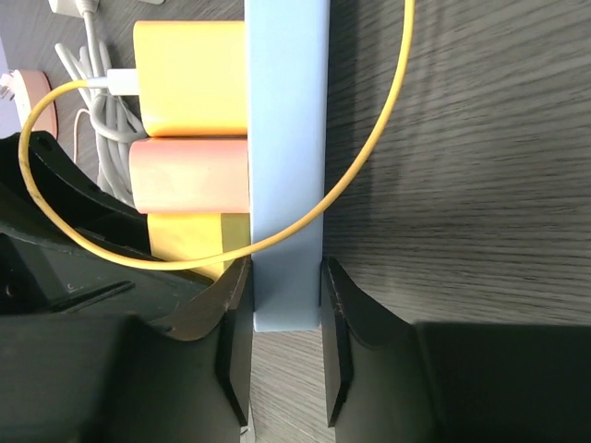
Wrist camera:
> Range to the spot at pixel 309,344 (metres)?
0.194 metres.
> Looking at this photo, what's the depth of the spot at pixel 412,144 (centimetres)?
13.1 centimetres.
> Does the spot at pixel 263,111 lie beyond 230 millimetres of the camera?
No.
